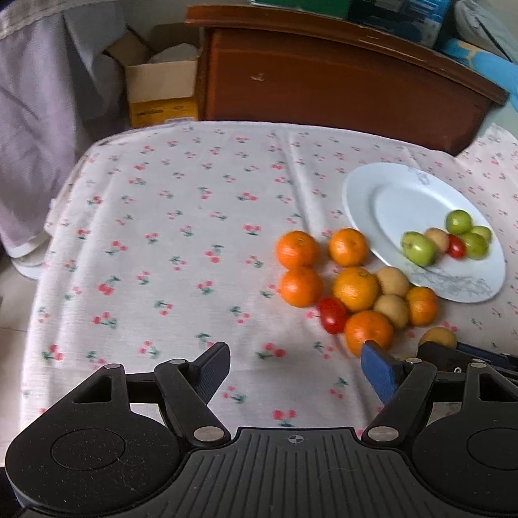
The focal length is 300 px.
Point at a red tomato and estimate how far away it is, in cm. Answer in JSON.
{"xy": [332, 315], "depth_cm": 19.8}
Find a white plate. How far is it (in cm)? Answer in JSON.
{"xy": [360, 191], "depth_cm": 29.6}
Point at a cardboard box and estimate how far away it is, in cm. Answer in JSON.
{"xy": [161, 88], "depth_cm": 38.6}
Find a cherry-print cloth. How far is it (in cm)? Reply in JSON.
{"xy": [177, 239], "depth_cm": 22.7}
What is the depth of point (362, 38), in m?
0.27
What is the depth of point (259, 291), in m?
0.21
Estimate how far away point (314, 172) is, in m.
0.32
